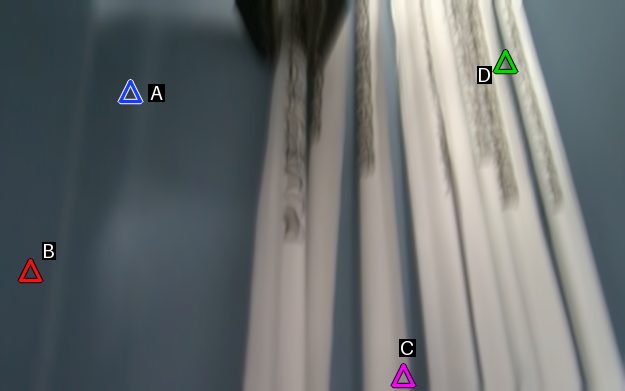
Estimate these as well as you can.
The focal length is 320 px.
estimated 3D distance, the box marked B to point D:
159 millimeters
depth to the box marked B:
58 millimeters
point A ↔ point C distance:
94 millimeters
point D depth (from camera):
133 millimeters
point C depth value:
73 millimeters
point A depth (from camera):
82 millimeters
